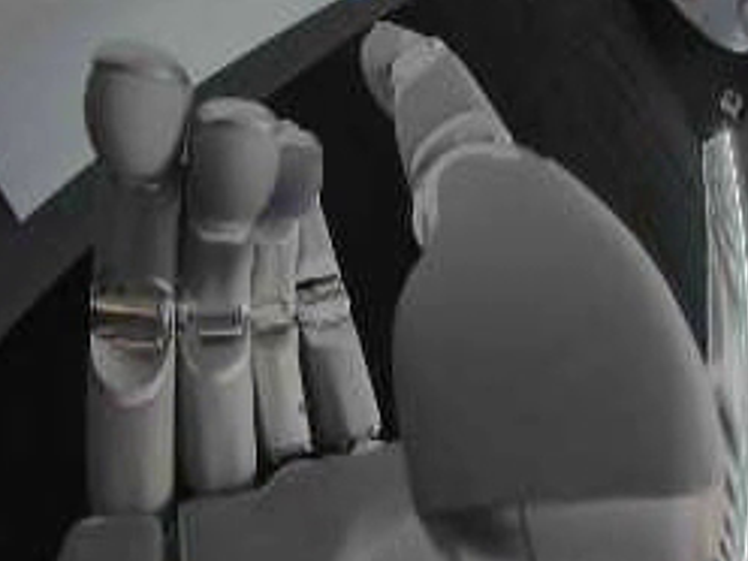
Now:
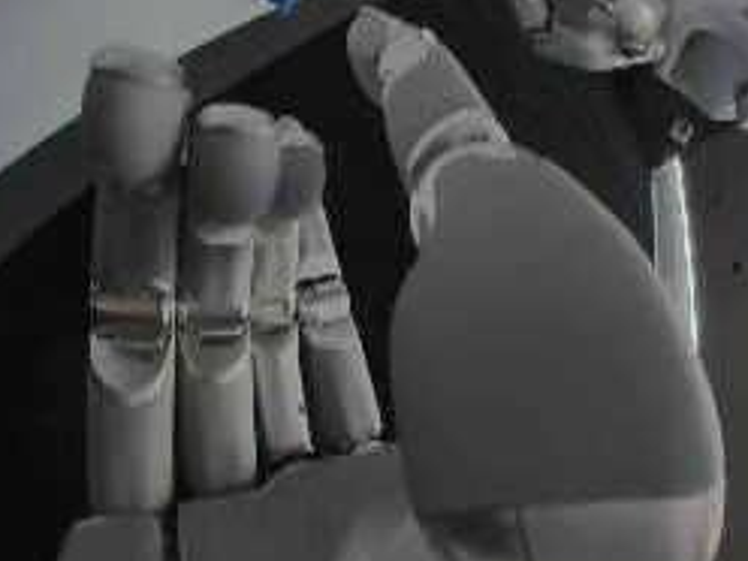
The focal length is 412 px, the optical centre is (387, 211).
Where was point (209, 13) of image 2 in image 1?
[290, 0]
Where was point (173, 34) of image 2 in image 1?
[258, 21]
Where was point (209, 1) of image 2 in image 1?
out of view
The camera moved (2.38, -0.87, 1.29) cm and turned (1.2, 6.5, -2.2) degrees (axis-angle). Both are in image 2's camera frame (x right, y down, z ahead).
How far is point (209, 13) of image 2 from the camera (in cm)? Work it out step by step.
Same point in image 1: (290, 0)
Lens distortion: too large to triangulate
Depth by eye ≈ 22.7 cm
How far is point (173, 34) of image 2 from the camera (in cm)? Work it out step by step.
Same point in image 1: (258, 21)
Lens distortion: too large to triangulate
Depth by eye ≈ 21.0 cm
